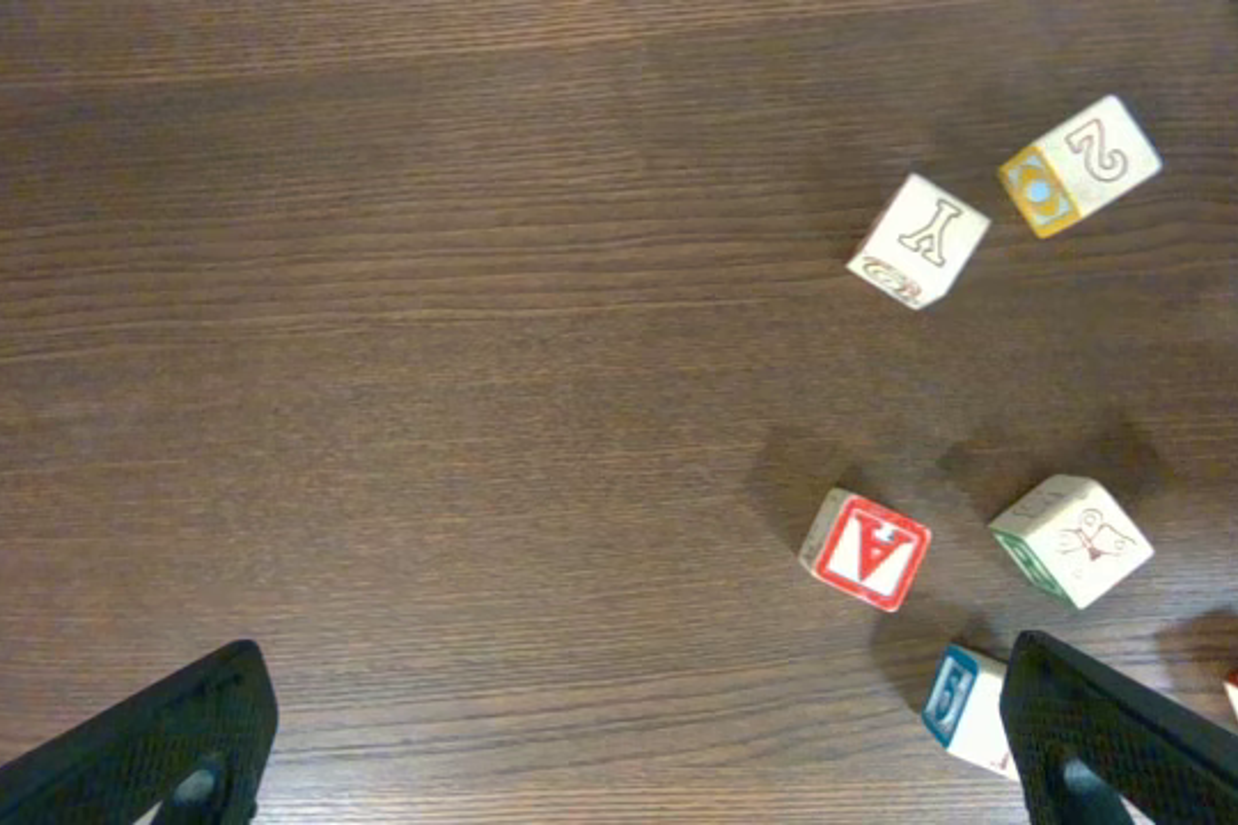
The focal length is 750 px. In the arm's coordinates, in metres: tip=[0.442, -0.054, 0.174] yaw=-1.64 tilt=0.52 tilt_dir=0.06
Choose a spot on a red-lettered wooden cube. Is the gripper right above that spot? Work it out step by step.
Red-lettered wooden cube: at (863, 548)
Going straight down, the gripper lands at: (674, 536)
Offset right in the image ≈ 0.062 m
Offset up in the image ≈ 0.000 m
Image right, in the arm's axes = (cos(yaw), sin(yaw)) = (cos(-1.64), sin(-1.64)) = (-0.069, -0.998)
Image up, in the arm's axes = (-sin(yaw), cos(yaw)) = (0.998, -0.069)
Move = offset right · image right + offset up · image up = 0.062 · (-0.069, -0.998) + 0.000 · (0.998, -0.069) = (-0.004, -0.062) m
New position = tip + move = (0.442, -0.054) + (-0.004, -0.062) = (0.438, -0.116) m
Length of the move = √((-0.004)² + (-0.062)²) = 0.062 m
Lined up (within 0.02 m)? 0.062 ≥ 0.02, so no
